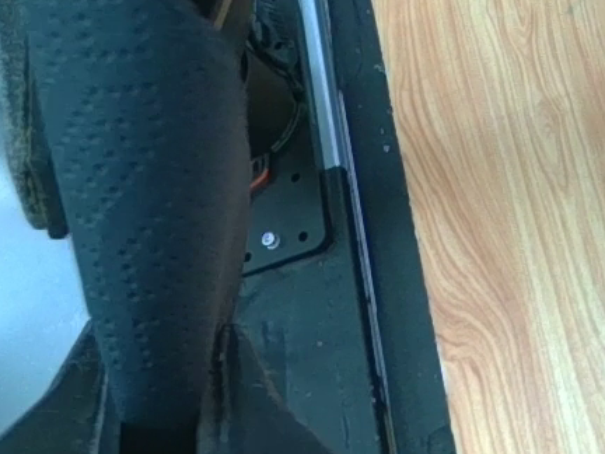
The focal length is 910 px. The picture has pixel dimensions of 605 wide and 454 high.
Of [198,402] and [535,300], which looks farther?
[535,300]

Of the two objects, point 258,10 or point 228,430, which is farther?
point 258,10

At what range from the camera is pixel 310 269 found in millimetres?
539

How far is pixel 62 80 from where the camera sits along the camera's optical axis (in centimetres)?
8.4

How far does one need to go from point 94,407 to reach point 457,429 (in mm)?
384

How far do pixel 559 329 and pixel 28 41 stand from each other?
406 millimetres

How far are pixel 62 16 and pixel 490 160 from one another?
0.442m

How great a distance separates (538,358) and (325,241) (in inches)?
5.45

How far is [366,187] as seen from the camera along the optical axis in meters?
0.543

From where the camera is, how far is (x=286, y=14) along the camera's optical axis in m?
0.617

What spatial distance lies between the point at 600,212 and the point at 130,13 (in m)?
0.416

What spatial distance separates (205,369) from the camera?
0.100 m

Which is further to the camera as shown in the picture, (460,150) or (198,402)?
(460,150)

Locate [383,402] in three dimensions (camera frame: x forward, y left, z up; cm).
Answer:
(49.4, -4.1, -9.4)

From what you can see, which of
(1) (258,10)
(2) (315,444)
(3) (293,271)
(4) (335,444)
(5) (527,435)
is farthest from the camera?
(1) (258,10)

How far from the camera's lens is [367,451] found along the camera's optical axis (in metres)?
0.484

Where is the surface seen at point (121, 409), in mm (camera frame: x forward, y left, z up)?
(100, 21, -21)

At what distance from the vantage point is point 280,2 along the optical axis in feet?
2.046

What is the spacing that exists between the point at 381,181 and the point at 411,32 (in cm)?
9.5

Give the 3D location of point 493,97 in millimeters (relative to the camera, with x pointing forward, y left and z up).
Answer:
(519, -102, 71)

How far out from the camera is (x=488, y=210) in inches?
19.59

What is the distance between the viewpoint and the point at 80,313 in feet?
2.093

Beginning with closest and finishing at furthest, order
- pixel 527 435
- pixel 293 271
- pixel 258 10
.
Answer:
pixel 527 435 < pixel 293 271 < pixel 258 10
